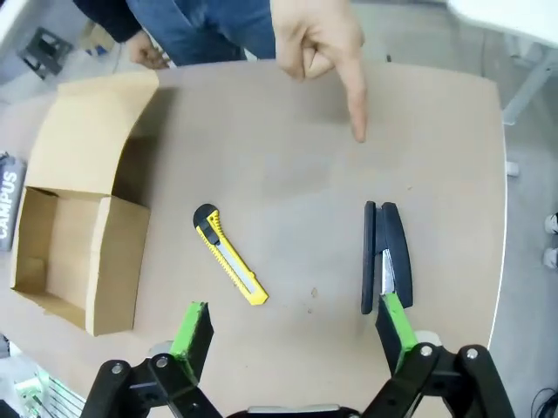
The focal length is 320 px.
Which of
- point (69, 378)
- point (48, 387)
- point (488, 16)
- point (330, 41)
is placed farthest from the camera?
point (48, 387)

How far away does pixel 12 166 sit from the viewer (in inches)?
20.47

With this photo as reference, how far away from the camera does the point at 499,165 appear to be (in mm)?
321

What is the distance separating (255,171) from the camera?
39.7 centimetres

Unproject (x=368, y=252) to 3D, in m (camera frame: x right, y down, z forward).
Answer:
(0.093, 0.039, 0.317)

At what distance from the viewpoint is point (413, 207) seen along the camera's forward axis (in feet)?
1.116

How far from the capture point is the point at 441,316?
311mm

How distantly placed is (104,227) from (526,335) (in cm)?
134.4

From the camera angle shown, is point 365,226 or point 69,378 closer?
point 365,226

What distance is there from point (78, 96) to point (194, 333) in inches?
19.75

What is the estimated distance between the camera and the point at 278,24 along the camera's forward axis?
0.731ft

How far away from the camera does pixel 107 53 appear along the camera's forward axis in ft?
5.869

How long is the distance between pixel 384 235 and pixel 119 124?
0.365 m

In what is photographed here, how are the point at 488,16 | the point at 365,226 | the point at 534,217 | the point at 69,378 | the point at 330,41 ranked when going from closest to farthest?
1. the point at 330,41
2. the point at 365,226
3. the point at 488,16
4. the point at 69,378
5. the point at 534,217

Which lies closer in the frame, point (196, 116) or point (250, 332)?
point (250, 332)

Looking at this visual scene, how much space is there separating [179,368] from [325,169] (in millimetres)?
317

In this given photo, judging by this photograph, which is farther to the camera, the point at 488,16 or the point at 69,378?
the point at 69,378

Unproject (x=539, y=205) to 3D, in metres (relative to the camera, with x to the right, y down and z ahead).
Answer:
(1.023, -0.042, 0.939)

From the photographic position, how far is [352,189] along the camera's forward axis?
362mm

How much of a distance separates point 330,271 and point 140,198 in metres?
0.293

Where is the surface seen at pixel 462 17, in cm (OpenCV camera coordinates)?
(29.5, -31.9, 37.4)

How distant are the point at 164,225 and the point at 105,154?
0.423 feet

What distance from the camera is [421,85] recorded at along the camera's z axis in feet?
1.186
